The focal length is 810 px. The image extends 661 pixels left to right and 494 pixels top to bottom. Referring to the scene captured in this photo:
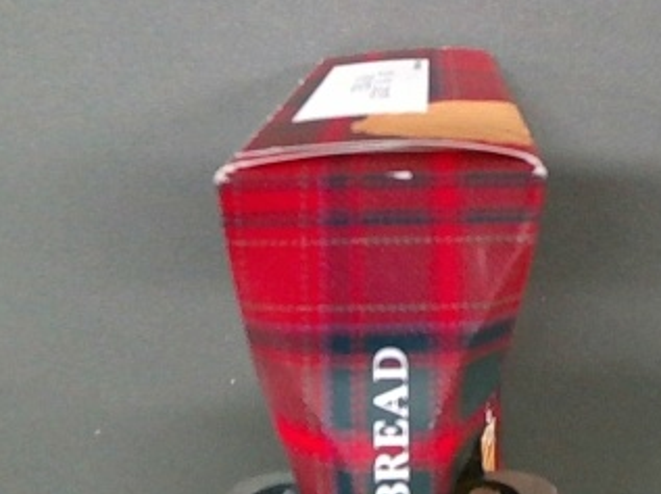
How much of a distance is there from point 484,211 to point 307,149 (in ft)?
0.076

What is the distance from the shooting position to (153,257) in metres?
0.219

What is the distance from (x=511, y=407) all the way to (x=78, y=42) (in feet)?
0.482

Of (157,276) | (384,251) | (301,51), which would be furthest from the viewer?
(157,276)

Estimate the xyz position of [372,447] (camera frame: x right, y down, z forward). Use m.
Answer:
(0.005, 0.024, 0.102)

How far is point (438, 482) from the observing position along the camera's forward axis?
10.4cm

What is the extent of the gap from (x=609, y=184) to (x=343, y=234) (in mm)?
125

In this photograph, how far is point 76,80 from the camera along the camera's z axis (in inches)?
8.13

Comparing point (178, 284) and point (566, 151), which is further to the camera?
point (178, 284)

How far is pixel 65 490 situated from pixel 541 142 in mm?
163

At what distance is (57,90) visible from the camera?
0.682 ft

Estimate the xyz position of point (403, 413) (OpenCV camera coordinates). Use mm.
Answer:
(9, 20, 100)

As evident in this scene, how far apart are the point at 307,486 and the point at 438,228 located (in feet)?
0.125

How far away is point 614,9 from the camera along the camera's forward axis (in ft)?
0.611

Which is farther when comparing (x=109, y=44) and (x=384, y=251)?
(x=109, y=44)

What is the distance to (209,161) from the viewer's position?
21.0cm

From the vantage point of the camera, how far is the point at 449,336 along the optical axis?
0.098 m

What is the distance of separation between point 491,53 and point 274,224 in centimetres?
11.3

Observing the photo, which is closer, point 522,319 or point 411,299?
point 411,299

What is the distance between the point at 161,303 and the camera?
22.3 centimetres

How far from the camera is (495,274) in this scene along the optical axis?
0.098 meters

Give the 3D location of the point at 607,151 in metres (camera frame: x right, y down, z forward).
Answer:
(0.071, -0.024, 0.198)

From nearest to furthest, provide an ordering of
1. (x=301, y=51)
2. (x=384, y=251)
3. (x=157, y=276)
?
(x=384, y=251)
(x=301, y=51)
(x=157, y=276)
